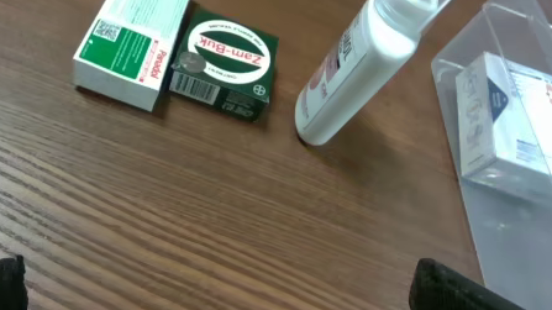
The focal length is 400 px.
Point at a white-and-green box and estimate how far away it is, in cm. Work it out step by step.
Position in the image: (125, 51)
Edge pixels: (98, 13), (176, 41)
Span in the image = √((176 - 98)² + (41 - 13)²) = 83 px
Actual span ≈ 5.0 cm
Distance from the camera = focal length · actual span / span in the image = 400 · 5.0 / 83 = 24.1 cm
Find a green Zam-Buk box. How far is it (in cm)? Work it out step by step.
Position in the image: (224, 63)
Edge pixels: (179, 48), (272, 83)
Span in the image = √((272 - 179)² + (83 - 48)²) = 99 px
Actual span ≈ 6.3 cm
Distance from the camera = focal length · actual span / span in the image = 400 · 6.3 / 99 = 25.5 cm
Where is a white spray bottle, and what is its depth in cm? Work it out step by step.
Position in the image: (380, 38)
Edge pixels: (358, 15), (410, 56)
Span in the image = √((410 - 358)² + (56 - 15)²) = 66 px
Actual span ≈ 3.4 cm
Distance from the camera = focal length · actual span / span in the image = 400 · 3.4 / 66 = 20.6 cm
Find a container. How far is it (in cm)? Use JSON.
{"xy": [542, 26], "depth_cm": 25.6}
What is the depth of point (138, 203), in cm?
21.8
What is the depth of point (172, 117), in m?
0.253
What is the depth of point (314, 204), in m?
0.251
